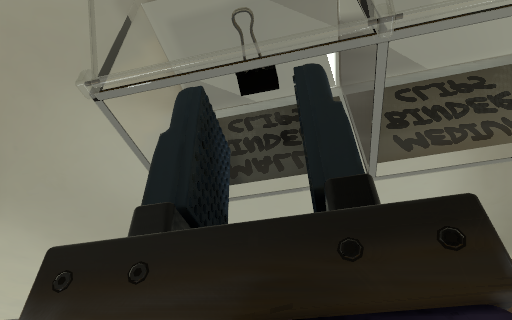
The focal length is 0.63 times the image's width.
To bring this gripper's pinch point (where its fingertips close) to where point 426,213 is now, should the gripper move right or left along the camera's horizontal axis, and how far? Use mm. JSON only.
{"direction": "right", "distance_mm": 32}

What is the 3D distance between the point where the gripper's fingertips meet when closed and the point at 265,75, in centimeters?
3.3

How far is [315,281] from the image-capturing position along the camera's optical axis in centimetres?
5.9

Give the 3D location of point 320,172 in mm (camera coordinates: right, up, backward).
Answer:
(16, -3, -82)

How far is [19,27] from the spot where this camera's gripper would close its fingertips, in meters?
0.113

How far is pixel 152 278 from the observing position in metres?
0.066

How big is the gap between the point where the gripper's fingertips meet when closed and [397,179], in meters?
0.151

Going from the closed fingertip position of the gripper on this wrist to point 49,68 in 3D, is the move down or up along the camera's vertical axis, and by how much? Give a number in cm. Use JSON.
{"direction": "up", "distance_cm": 2.7}

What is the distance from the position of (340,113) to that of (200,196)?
0.048 metres

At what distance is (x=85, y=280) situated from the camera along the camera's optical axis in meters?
0.069

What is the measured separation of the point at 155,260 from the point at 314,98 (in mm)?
64

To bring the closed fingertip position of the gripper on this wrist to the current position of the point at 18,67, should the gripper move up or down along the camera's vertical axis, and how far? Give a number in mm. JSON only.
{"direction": "up", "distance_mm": 27}

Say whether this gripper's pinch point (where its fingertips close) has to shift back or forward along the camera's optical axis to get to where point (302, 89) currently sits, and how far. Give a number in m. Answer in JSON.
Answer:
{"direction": "back", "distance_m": 0.026}

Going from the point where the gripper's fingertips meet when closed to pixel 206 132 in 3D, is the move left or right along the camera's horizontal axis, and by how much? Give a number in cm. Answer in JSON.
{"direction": "left", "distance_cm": 1.8}

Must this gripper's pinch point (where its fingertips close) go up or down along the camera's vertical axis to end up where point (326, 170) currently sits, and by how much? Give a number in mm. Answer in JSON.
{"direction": "down", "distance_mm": 21}

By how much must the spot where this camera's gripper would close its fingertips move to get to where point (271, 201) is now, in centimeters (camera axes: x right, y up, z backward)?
(1.1, -5.1, -12.5)

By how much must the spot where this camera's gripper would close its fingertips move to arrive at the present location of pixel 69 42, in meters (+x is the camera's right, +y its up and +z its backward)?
(-0.086, 0.036, -0.020)

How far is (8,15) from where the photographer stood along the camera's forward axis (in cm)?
14.0

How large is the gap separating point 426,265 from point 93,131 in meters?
0.189

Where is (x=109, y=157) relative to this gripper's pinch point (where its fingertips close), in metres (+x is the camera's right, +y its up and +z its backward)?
(-0.096, -0.017, -0.081)
